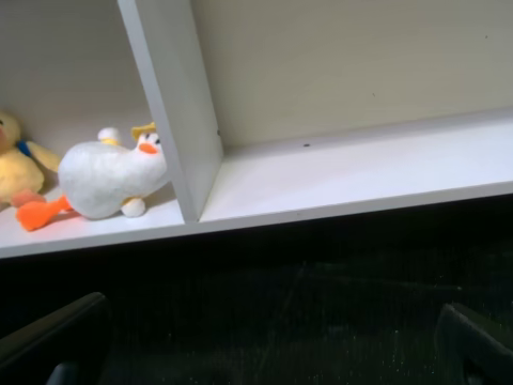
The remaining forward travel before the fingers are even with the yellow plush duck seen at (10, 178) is 28 cm.
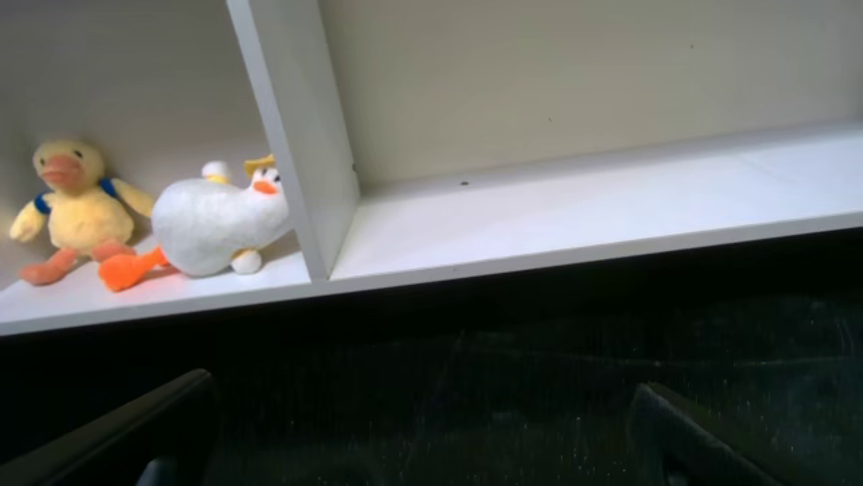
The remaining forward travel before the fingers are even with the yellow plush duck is 28 cm.
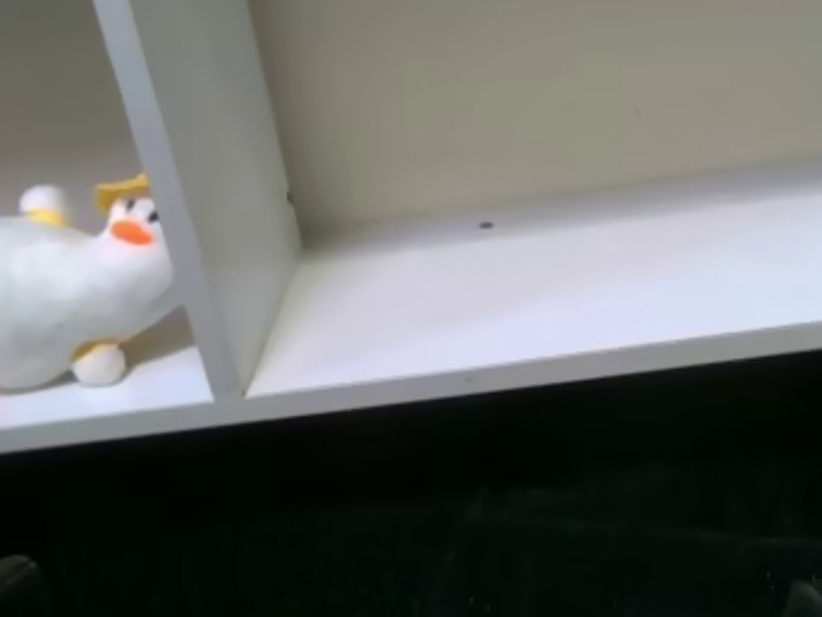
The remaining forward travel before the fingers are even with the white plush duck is 22 cm.
